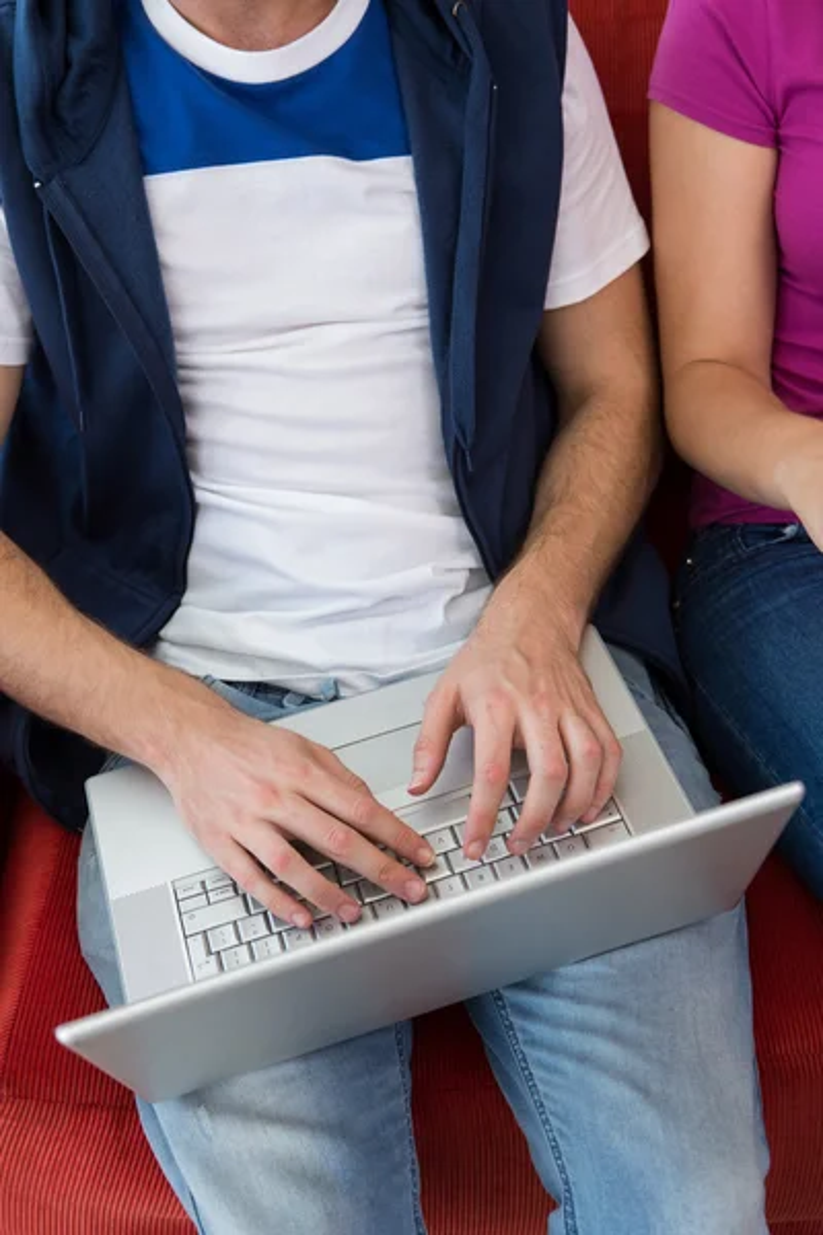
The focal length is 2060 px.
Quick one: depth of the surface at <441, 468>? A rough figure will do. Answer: 47 in
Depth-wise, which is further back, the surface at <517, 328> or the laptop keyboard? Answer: The surface at <517, 328>
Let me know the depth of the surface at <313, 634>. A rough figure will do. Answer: 46 in
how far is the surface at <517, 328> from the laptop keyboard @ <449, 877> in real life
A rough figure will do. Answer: 13 in
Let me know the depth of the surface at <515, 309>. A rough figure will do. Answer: 46 in
